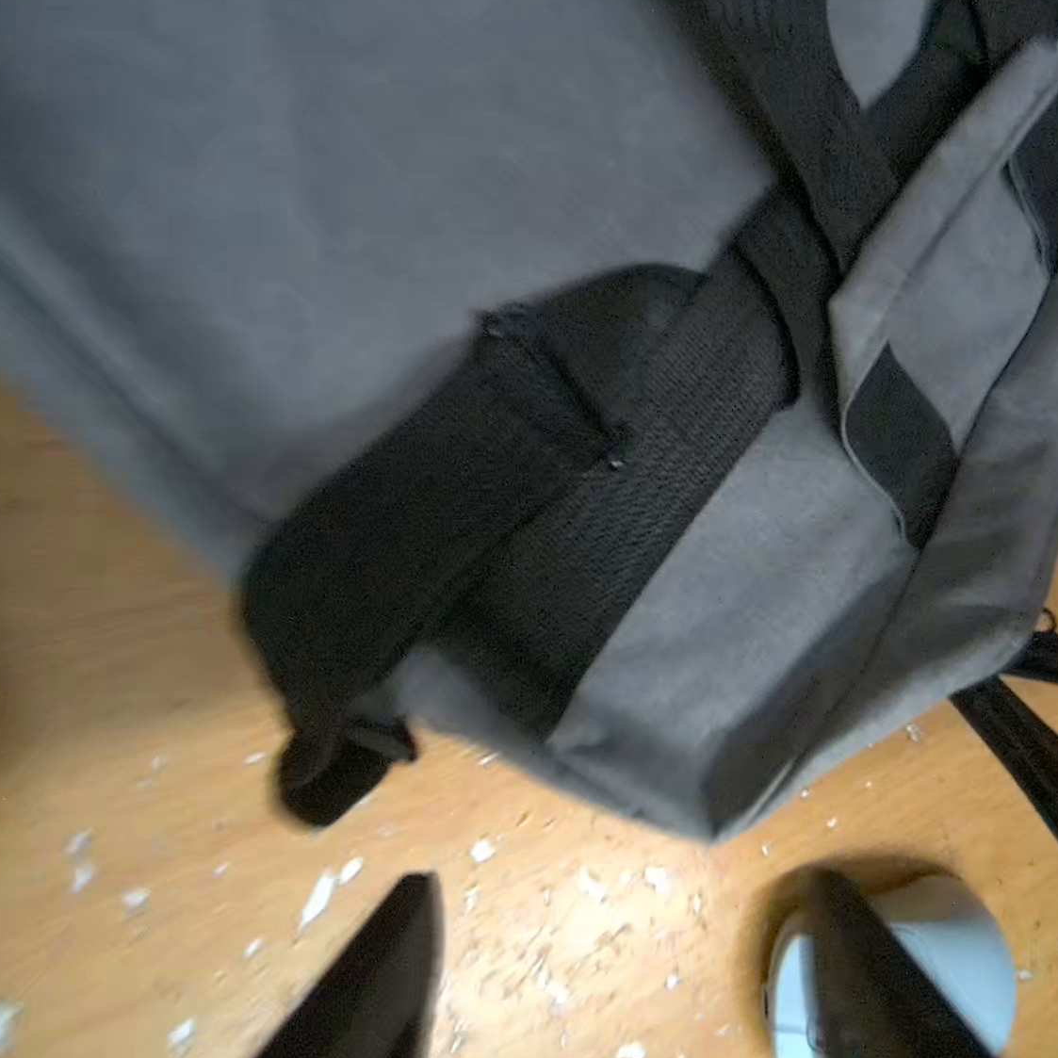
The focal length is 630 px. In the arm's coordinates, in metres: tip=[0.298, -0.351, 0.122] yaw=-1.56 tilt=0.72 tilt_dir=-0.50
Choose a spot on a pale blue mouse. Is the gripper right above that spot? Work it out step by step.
Pale blue mouse: pixel (958, 954)
Where the gripper would land: (456, 761)
Error right in the picture ≈ 0.176 m
Error up in the picture ≈ -0.072 m
Picture right, in the arm's axes = (cos(yaw), sin(yaw)) = (cos(-1.56), sin(-1.56)) = (0.011, -1.000)
Picture up, in the arm's axes = (-sin(yaw), cos(yaw)) = (1.000, 0.011)
Move = error right × picture right + error up × picture up = 0.176 × (0.011, -1.000) + (-0.072) × (1.000, 0.011) = (-0.070, -0.177) m
Goal = tip + move = (0.298, -0.351) + (-0.070, -0.177) = (0.228, -0.528) m
Distance to move = √((-0.070)² + (-0.177)²) = 0.190 m
Lined up (within 0.02 m)? 0.190 ≥ 0.02, so no
